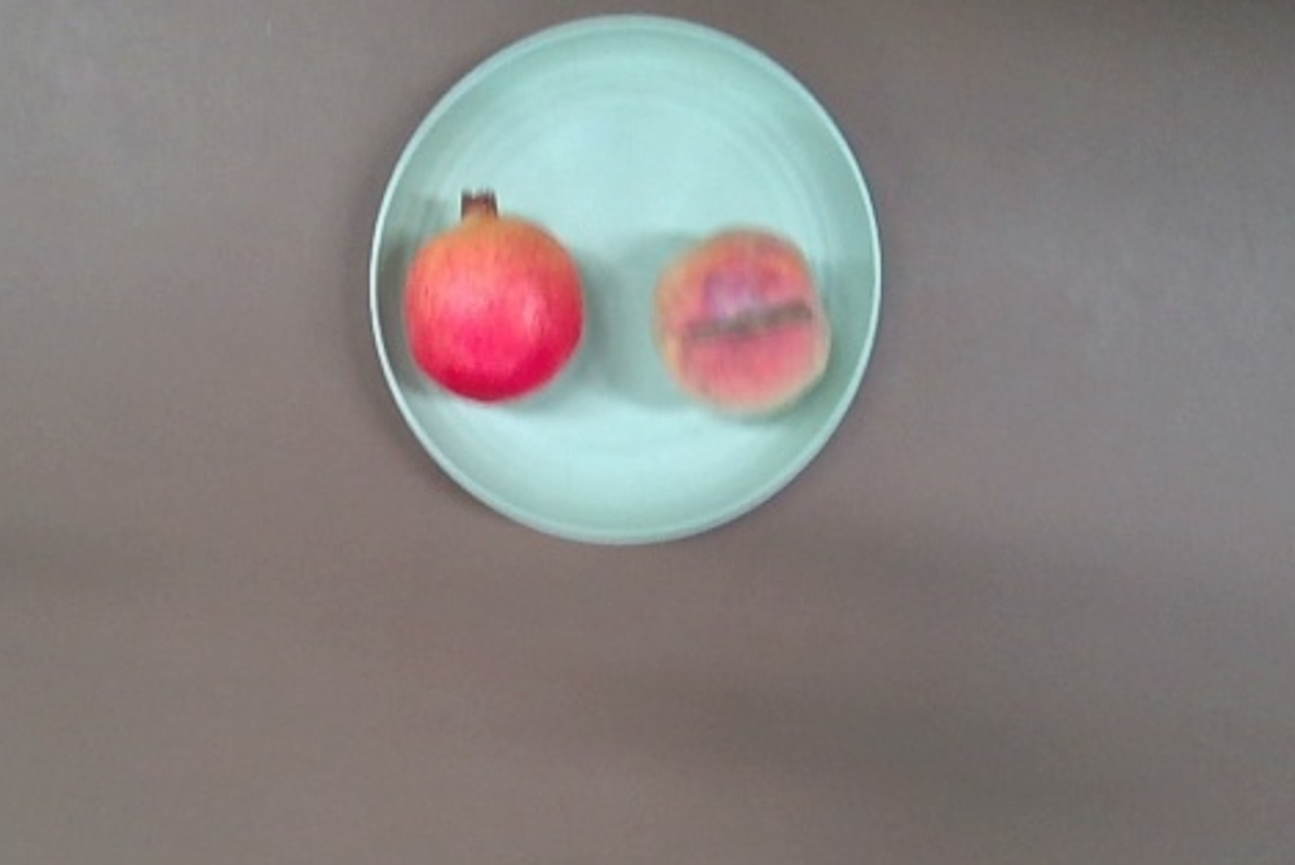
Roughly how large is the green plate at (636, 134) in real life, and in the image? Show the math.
True size: about 23.0 cm
Opposite edges: (625, 17), (625, 543)
Size in pixels = 543 - 17 = 526 px
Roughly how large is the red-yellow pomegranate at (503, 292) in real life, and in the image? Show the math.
True size: about 7.5 cm
Opposite edges: (442, 382), (546, 229)
Size in pixels = sqrt((546 - 442)^2 + (382 - 229)^2) = 185 px
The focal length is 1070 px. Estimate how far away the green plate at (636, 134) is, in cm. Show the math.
Depth = focal length * true size / size in pixels = 1070 * 23.0 / 526 = 46.8 cm
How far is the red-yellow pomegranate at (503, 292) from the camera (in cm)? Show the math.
Depth = focal length * true size / size in pixels = 1070 * 7.5 / 185 = 43.4 cm
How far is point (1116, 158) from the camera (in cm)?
48.1
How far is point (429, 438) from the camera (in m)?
0.489
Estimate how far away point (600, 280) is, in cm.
49.1
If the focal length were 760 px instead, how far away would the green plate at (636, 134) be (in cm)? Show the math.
Depth = focal length * true size / size in pixels = 760 * 23.0 / 526 = 33.2 cm
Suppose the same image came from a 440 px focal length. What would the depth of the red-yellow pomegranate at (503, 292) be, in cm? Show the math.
Depth = focal length * true size / size in pixels = 440 * 7.5 / 185 = 17.8 cm
